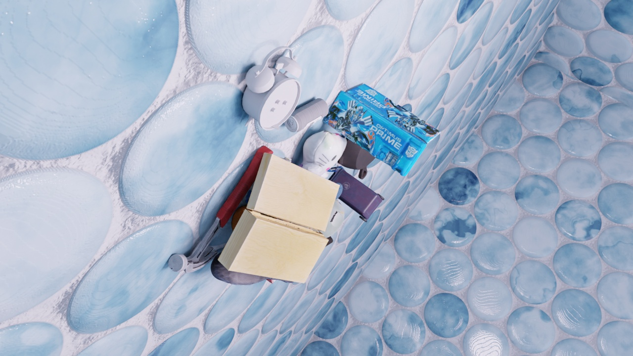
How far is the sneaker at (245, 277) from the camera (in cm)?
112.3
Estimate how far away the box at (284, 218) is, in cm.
100.7
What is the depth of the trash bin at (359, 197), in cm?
140.6
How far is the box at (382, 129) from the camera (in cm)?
108.1
